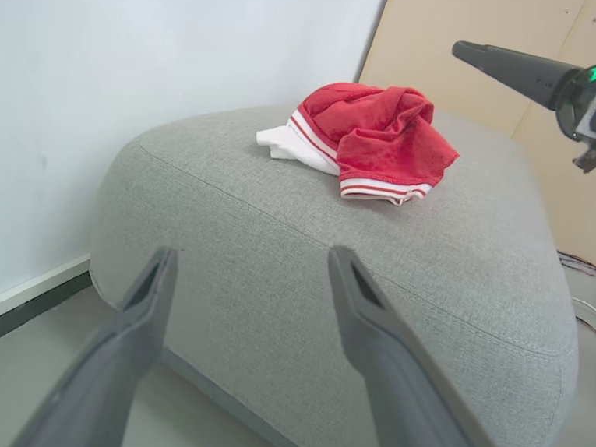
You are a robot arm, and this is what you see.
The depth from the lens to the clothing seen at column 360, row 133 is 0.387 m.
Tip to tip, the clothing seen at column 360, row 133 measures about 0.200 m.
